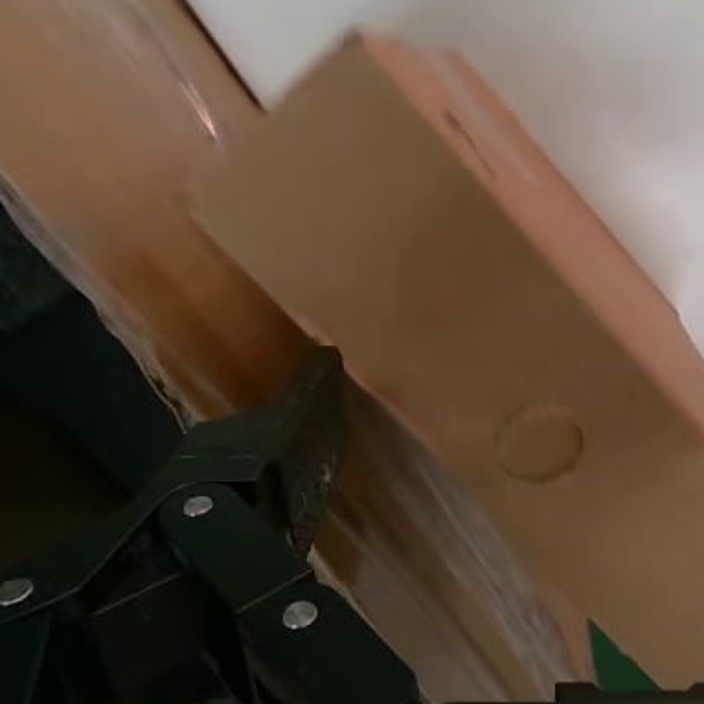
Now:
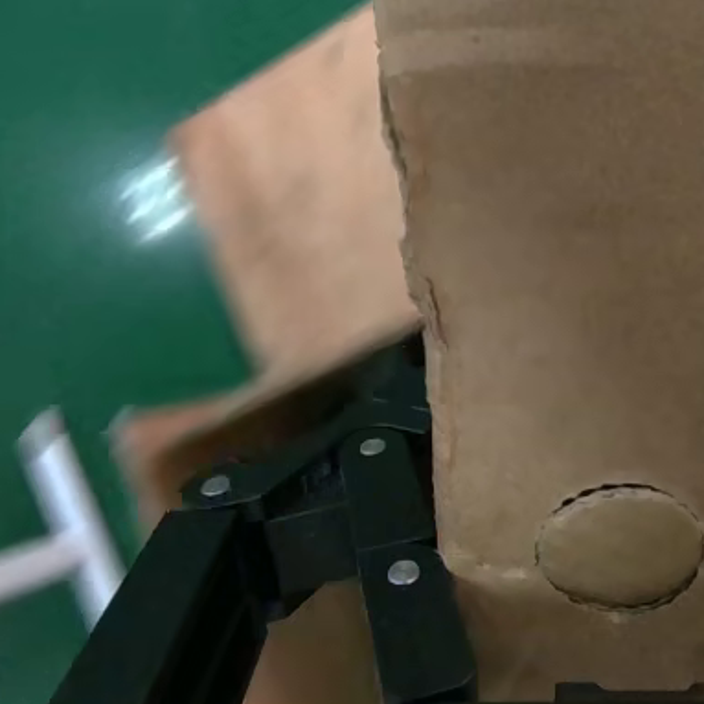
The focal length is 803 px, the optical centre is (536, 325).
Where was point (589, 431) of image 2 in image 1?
moved
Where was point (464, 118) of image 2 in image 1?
moved
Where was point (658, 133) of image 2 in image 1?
moved
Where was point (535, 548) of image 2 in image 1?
moved
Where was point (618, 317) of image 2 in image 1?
moved
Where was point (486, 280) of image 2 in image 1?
moved
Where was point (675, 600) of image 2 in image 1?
moved
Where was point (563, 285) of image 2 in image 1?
moved
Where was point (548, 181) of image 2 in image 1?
moved
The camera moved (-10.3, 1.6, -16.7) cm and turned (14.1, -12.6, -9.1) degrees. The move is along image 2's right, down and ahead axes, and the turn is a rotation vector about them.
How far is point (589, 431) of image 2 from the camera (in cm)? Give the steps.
Match in image 1: it moved, so can't triangulate
Depth by eye ~ 9.4 cm
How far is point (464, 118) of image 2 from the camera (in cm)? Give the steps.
Match in image 1: it moved, so can't triangulate
Depth by eye ~ 8.4 cm
